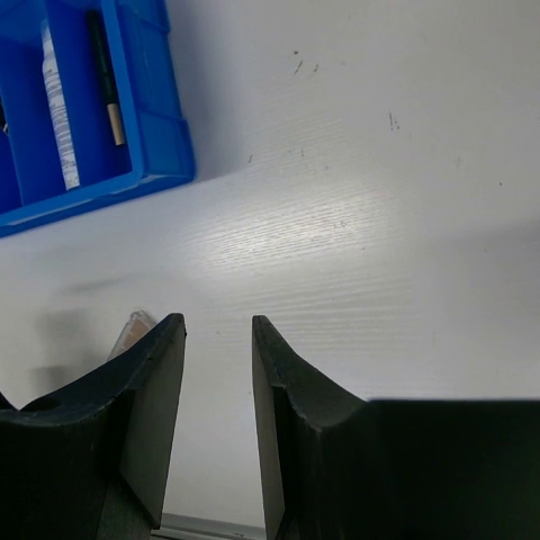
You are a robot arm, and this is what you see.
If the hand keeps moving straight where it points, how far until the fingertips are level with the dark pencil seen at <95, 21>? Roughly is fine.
14 inches

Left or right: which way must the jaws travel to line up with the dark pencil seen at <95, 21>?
Left

